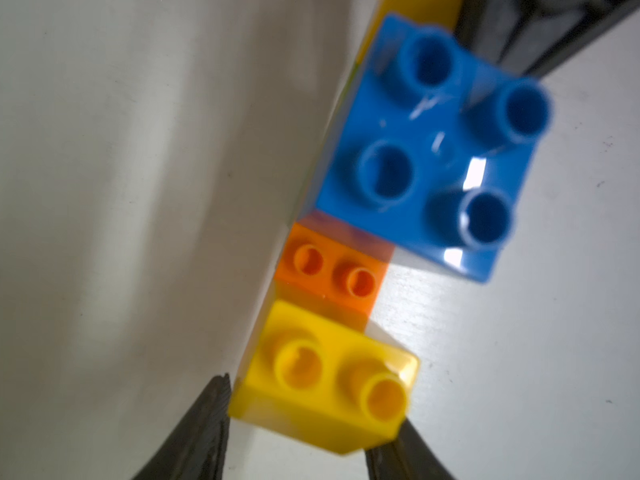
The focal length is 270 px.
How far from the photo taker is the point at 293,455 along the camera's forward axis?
142 millimetres

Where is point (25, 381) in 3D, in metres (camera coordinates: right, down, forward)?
(-0.147, 0.066, 0.120)

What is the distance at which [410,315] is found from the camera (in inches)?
5.85

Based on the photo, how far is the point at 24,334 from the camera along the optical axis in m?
0.12

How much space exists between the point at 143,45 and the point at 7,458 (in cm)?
20.4

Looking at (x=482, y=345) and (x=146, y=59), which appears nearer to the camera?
(x=146, y=59)

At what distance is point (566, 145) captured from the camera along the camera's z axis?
157 millimetres

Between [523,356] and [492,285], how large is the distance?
42 mm

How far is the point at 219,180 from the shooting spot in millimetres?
130

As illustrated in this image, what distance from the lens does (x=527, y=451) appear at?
16.3 centimetres

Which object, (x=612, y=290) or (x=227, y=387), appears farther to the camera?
(x=612, y=290)

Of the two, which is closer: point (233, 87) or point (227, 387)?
point (227, 387)

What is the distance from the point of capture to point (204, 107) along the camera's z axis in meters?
0.13

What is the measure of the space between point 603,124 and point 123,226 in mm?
259

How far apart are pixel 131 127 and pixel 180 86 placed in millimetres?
30

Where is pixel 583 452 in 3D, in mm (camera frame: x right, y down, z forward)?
(150, 115, 168)

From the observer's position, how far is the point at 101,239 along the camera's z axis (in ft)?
0.40

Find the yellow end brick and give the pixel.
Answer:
[324,382]
